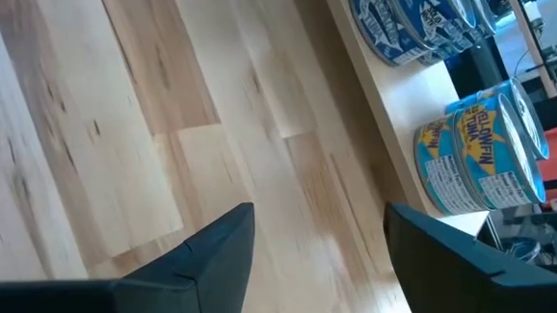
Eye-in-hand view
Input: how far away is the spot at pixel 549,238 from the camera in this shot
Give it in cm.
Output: Around 277.0 cm
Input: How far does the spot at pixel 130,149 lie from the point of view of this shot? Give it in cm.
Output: Around 15.3 cm
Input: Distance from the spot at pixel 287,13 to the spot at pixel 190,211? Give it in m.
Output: Around 0.195 m
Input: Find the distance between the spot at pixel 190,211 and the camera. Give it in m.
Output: Around 0.162 m
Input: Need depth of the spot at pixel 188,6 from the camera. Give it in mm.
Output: Around 204 mm
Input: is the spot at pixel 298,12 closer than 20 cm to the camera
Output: No
